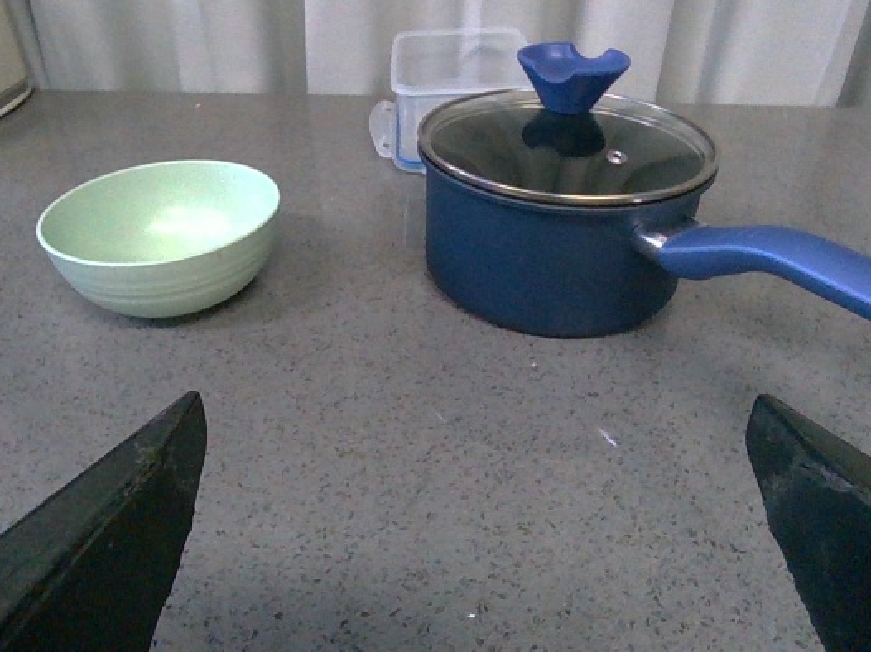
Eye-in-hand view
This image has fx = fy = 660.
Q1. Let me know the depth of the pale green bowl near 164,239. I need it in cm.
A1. 43.0 cm from the camera.

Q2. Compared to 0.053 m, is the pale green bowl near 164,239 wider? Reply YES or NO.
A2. YES

